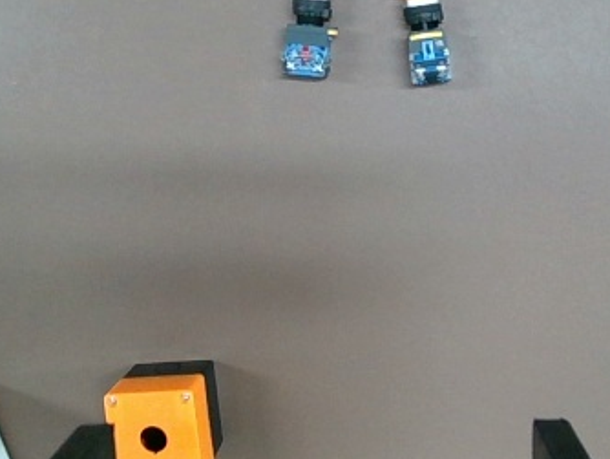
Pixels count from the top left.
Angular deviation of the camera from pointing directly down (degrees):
14
